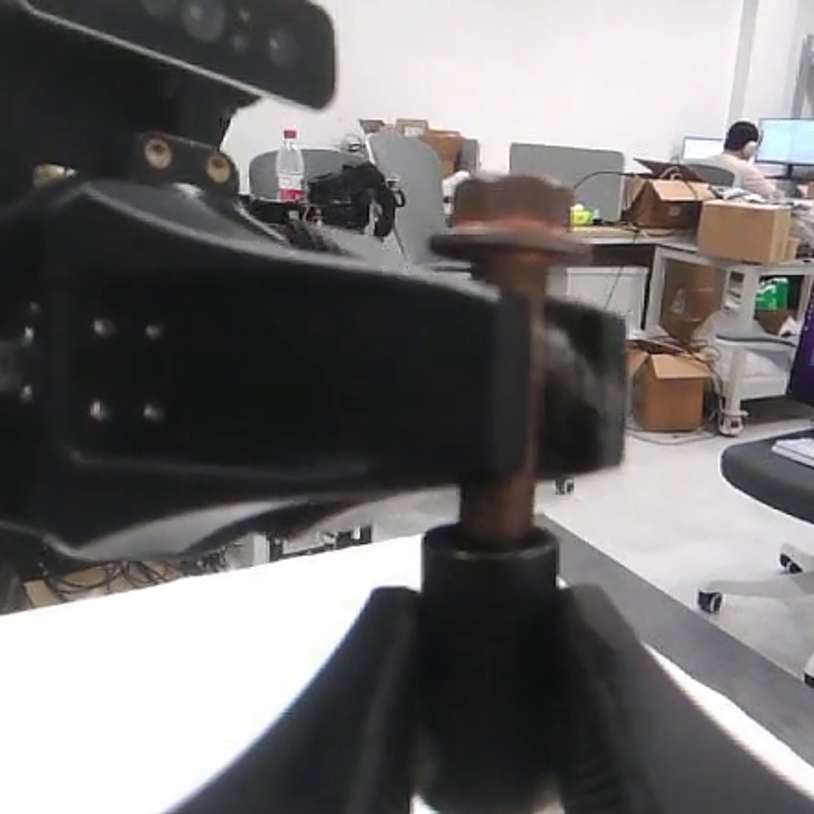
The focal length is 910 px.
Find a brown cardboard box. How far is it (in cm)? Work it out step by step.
Position in the image: (667, 379)
Edges: (670, 355), (670, 430)
Size in the image = 430 - 355 = 75 px
Physical size ≈ 29.7 cm
Distance from the camera = focal length × physical size / size in the image = 910 × 29.7 / 75 = 360.4 cm
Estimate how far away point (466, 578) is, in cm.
10.5
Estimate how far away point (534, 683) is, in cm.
10.7
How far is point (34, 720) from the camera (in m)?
0.577
